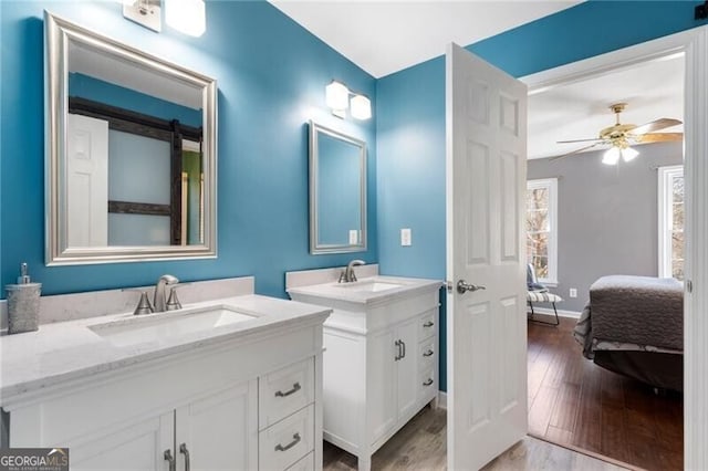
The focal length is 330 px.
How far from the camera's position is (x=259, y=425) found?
1.10 m

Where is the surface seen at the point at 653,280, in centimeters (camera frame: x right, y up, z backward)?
(270, -40, -303)

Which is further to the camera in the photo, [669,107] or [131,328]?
[669,107]

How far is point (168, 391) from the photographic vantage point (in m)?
0.90

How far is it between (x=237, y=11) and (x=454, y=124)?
1232 mm

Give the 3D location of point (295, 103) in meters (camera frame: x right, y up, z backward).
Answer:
(-0.35, 0.79, -1.99)

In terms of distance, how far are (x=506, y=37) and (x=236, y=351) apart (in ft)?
7.53

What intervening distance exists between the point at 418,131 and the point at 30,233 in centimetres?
215

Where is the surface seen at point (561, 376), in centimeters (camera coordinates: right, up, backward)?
(173, -118, -279)

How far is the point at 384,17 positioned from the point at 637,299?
2597mm

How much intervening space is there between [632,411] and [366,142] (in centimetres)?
258

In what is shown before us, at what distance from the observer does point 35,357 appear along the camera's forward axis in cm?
80

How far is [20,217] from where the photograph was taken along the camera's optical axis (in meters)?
1.07

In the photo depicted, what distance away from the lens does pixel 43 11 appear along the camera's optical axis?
111 cm

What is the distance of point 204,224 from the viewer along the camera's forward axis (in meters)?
1.53

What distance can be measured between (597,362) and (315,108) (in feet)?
9.28

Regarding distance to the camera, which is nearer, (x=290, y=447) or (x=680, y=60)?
(x=290, y=447)

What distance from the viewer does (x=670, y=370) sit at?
228 cm

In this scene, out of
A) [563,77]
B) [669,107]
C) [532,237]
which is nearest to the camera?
[563,77]

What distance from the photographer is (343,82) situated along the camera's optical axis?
2.34 m

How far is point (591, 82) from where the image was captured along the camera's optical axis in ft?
8.39

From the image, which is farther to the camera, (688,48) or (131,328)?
(688,48)

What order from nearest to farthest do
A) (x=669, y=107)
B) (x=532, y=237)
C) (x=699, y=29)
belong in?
(x=699, y=29) → (x=669, y=107) → (x=532, y=237)
